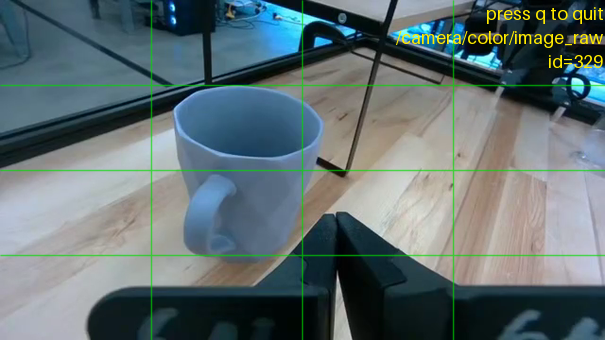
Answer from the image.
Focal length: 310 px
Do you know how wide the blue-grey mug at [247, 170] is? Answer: roughly 2.9 inches
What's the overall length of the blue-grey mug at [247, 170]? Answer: roughly 4.8 inches
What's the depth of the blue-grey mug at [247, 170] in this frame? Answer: roughly 6.0 inches
